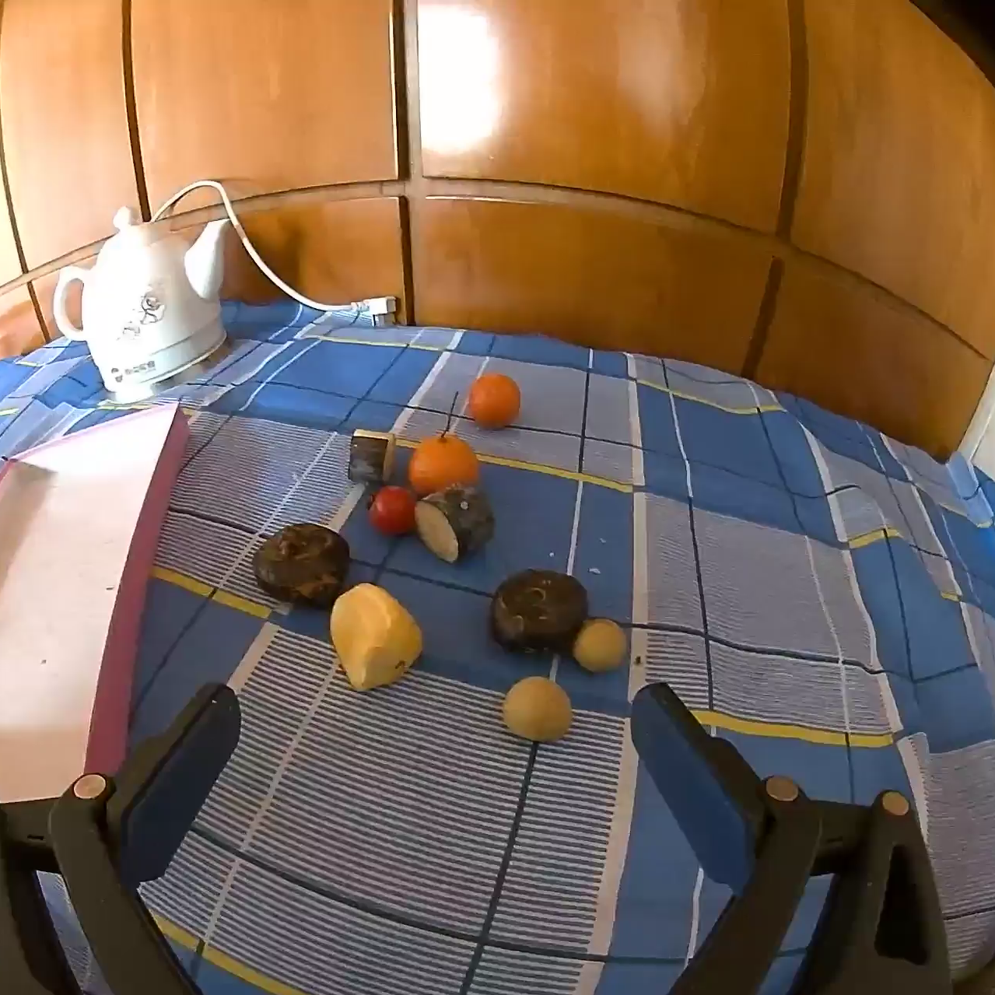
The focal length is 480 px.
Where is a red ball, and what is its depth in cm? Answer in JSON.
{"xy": [391, 510], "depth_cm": 24.9}
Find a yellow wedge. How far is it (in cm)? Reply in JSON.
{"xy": [374, 637], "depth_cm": 18.3}
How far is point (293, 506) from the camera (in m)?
0.278
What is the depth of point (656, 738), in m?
0.087
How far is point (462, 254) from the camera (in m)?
0.427
